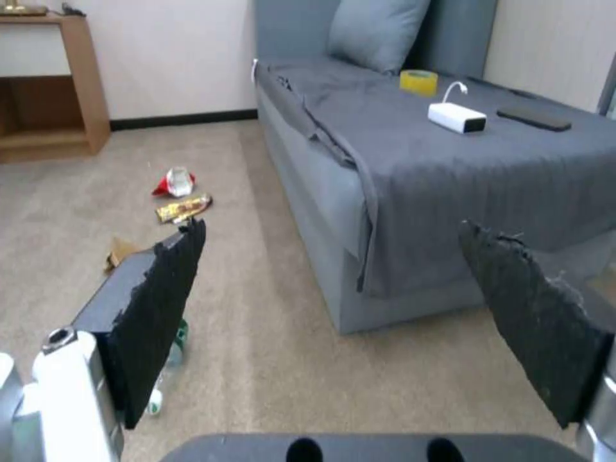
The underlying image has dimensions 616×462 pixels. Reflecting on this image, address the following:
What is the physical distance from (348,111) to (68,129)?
1481 mm

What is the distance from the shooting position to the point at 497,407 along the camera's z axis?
59.6 cm

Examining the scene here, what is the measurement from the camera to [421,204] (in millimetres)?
549

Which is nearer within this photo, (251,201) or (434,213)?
(434,213)

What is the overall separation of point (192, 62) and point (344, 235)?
1.557m

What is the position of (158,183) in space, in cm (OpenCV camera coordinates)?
(-60.9, -14.5, 126.6)

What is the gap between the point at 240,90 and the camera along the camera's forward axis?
6.156 ft

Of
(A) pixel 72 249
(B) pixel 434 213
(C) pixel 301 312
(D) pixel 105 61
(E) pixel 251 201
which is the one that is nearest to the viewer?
(B) pixel 434 213

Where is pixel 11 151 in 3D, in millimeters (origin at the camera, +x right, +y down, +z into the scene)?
(-1315, -267, 1380)

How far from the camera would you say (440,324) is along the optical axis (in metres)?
0.745

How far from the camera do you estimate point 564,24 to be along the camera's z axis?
925mm

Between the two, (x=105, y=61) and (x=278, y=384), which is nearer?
(x=278, y=384)

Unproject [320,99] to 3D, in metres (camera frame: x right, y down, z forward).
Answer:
(0.032, -0.276, 0.875)

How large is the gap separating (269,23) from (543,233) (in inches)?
58.11

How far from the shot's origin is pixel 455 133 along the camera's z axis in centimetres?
70.2

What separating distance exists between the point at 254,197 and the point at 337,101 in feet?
1.548

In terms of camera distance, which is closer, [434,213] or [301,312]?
[434,213]

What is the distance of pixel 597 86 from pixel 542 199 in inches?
17.99

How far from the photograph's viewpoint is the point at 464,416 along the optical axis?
0.582 meters

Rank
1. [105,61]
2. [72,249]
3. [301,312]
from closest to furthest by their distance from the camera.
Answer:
[301,312]
[72,249]
[105,61]

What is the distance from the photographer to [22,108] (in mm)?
1556

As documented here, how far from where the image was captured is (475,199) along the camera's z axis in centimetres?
58.5

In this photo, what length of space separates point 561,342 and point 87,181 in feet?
5.033
